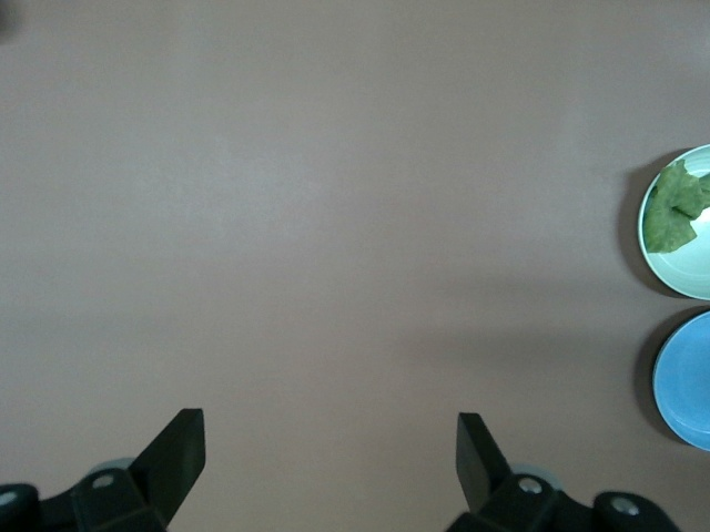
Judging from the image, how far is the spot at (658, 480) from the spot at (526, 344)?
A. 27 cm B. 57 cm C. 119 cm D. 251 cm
A.
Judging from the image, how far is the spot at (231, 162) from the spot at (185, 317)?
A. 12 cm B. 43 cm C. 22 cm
C.
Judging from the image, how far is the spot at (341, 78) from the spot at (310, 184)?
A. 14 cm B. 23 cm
A.
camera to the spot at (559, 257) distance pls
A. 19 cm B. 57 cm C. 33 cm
B.
